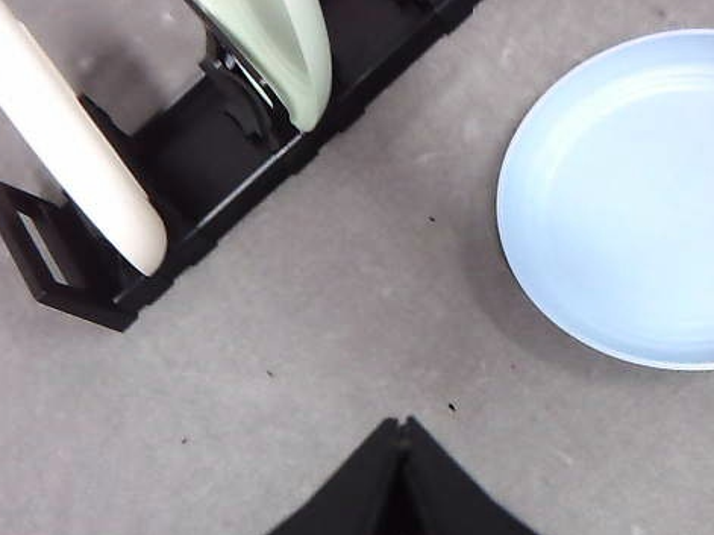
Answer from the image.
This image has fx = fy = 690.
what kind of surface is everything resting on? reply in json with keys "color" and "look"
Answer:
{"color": "grey", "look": "flat and slightly mottled, with a few small dark specks"}
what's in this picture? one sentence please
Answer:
a pale blue round dish sits on a grey surface near a black rack holding a cream item and a light green one, with a dark gripper tip poking in at the bottom.
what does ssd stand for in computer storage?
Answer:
solid-state drive
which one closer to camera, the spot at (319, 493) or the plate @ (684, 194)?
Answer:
the spot at (319, 493)
